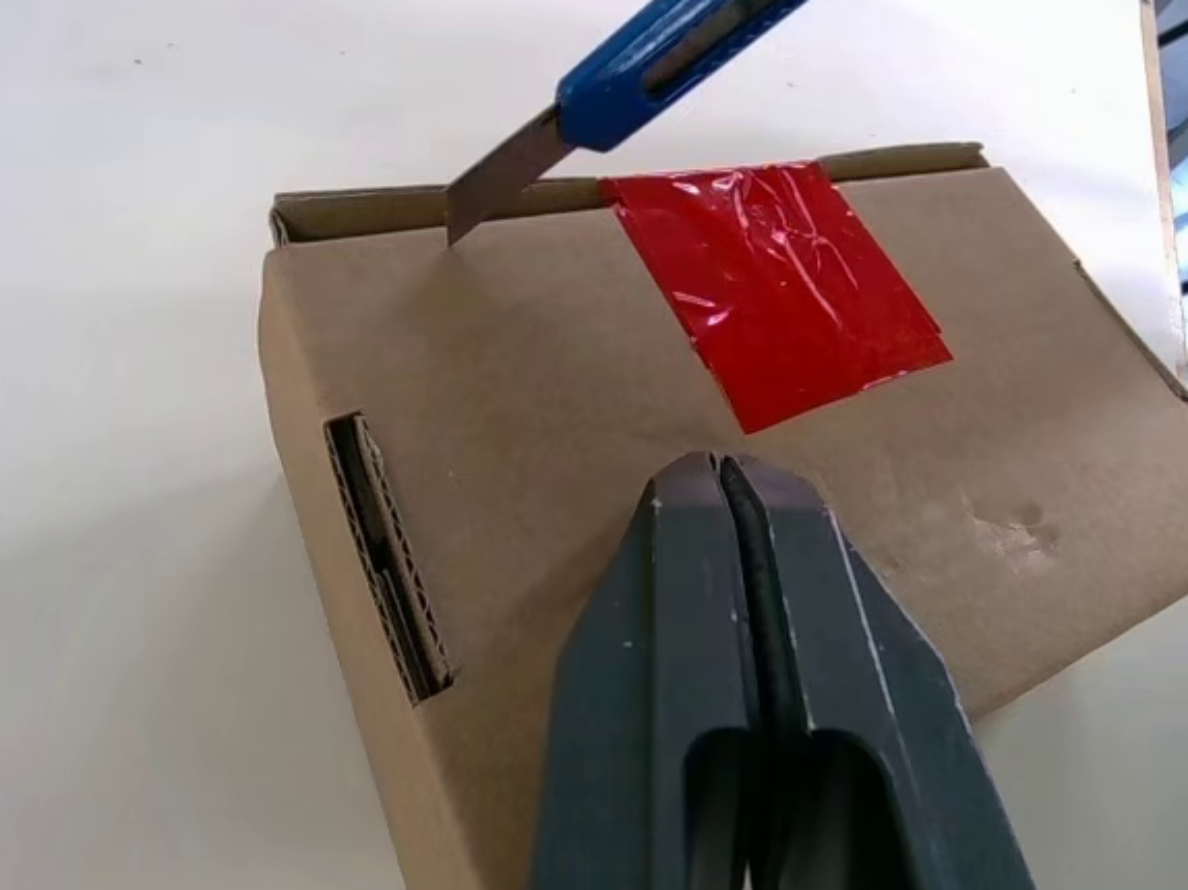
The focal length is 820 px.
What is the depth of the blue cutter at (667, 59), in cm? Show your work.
Physical size ≈ 1.1 cm
Endpoints: (635, 13), (688, 89)
Size in pixels = √((688 − 635)² + (89 − 13)²) = 93 px
Depth = focal length × physical size / size in pixels = 820 × 1.1 / 93 = 9.7 cm
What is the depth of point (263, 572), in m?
0.129
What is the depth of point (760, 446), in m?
0.112
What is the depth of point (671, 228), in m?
0.130
